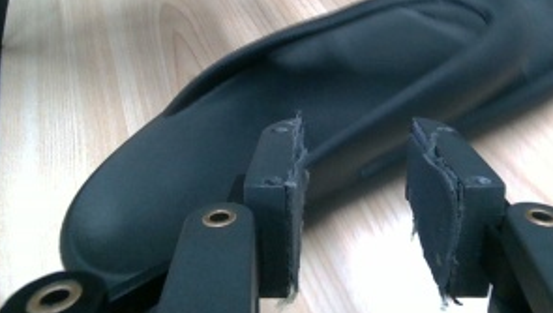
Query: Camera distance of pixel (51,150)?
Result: Looks like 25.9 cm.
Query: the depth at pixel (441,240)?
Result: The depth is 8.0 cm.
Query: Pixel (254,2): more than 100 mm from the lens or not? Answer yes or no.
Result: Yes.
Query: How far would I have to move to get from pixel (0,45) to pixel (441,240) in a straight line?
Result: About 36.6 cm apart.
